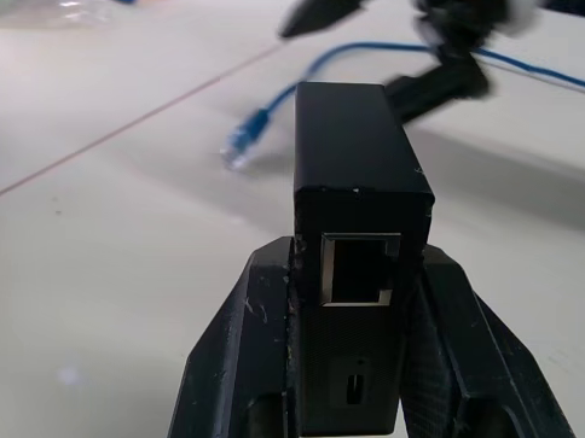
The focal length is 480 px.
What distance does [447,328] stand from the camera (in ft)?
0.219

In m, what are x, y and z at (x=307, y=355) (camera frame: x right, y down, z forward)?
(0.003, 0.023, 0.082)

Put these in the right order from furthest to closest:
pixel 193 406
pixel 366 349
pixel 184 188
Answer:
pixel 184 188
pixel 366 349
pixel 193 406

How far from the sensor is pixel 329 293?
77mm

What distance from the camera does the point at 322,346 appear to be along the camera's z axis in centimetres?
8.1

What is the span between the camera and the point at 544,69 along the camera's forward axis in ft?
1.293

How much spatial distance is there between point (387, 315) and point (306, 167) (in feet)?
0.091

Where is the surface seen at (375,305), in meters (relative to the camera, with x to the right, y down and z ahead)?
(0.013, 0.014, 0.077)

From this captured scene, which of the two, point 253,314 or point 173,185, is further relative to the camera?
point 173,185

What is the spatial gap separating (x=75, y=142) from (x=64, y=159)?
16 millimetres

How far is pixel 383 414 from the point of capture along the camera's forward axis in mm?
89

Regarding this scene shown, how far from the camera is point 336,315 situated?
0.078m

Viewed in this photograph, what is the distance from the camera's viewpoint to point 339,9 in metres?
0.254

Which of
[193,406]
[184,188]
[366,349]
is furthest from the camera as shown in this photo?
[184,188]

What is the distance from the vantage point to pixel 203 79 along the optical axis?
33.5 cm

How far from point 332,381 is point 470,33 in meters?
0.184

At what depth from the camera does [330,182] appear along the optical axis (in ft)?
0.234

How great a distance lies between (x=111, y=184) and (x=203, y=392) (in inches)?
7.60

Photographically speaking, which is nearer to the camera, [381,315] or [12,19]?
[381,315]

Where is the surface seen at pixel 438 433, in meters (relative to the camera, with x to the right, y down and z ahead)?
(0.020, 0.030, 0.065)

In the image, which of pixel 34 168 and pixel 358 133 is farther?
pixel 34 168

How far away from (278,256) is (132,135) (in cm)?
21.0
